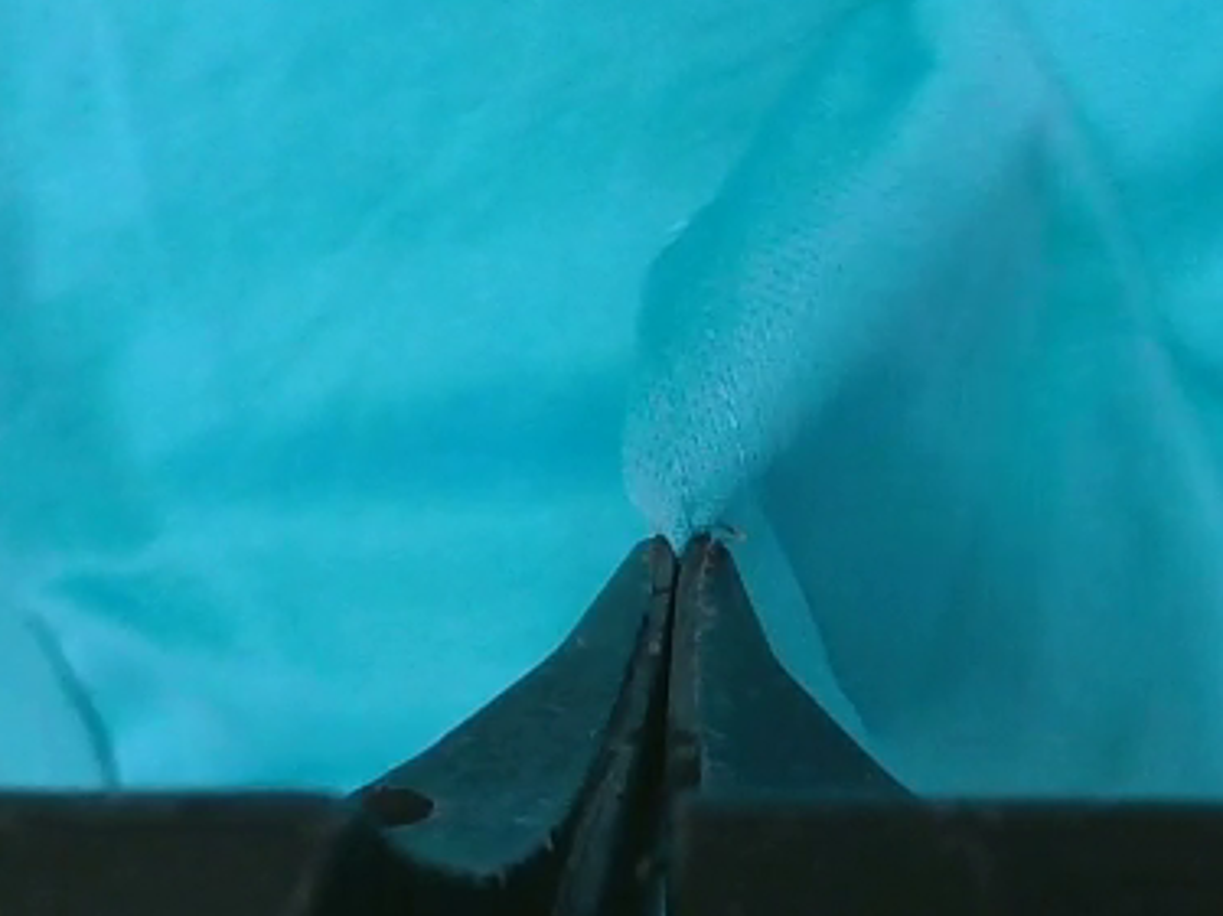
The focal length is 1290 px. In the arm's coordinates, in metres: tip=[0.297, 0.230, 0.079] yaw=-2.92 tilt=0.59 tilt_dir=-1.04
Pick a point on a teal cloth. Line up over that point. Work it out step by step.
Teal cloth: pixel (1074, 141)
Going straight down, the gripper lands at: (767, 420)
Gap right in the picture ≈ 0.043 m
Gap up in the picture ≈ 0.045 m
Picture right, in the arm's axes = (cos(yaw), sin(yaw)) = (cos(-2.92), sin(-2.92)) = (-0.976, -0.220)
Picture up, in the arm's axes = (-sin(yaw), cos(yaw)) = (0.220, -0.976)
Move = gap right × picture right + gap up × picture up = 0.043 × (-0.976, -0.220) + 0.045 × (0.220, -0.976) = (-0.032, -0.053) m
Target = tip + move = (0.297, 0.230) + (-0.032, -0.053) = (0.265, 0.177) m
Length of the move = √((-0.032)² + (-0.053)²) = 0.062 m
Already lined up (within 0.02 m)? 0.062 ≥ 0.02, so no
